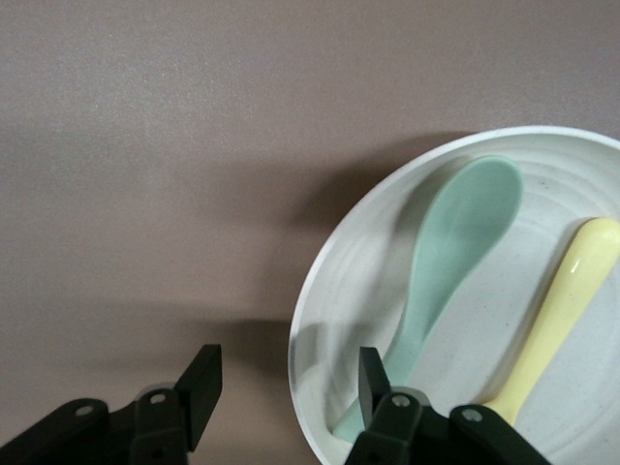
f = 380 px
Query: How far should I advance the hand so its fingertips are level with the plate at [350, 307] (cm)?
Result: The gripper's remaining advance to be level with the plate at [350, 307] is 2.1 cm.
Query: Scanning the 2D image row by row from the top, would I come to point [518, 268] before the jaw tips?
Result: Yes.
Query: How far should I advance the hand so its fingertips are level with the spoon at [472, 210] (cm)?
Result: The gripper's remaining advance to be level with the spoon at [472, 210] is 0.6 cm.
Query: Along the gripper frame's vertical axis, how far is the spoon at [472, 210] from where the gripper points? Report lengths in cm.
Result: In the gripper's own frame, the vertical correction needed to align with the spoon at [472, 210] is 7.3 cm up.
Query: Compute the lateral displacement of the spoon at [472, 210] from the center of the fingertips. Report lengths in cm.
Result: The side offset from the fingertips to the spoon at [472, 210] works out to 8.0 cm right.
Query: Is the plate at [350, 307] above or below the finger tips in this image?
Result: The plate at [350, 307] appears above the finger tips in the image.
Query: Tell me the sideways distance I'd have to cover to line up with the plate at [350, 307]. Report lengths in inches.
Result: The horizontal offset in the image from the tool tip to the plate at [350, 307] is 1.1 in right.
